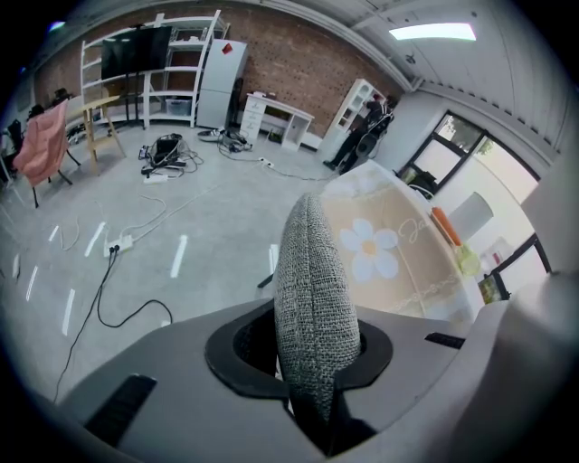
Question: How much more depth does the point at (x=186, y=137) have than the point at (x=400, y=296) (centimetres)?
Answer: 119.5

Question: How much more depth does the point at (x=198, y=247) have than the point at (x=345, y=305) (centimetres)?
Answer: 69.9

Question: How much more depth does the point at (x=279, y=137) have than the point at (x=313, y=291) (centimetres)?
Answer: 241.2

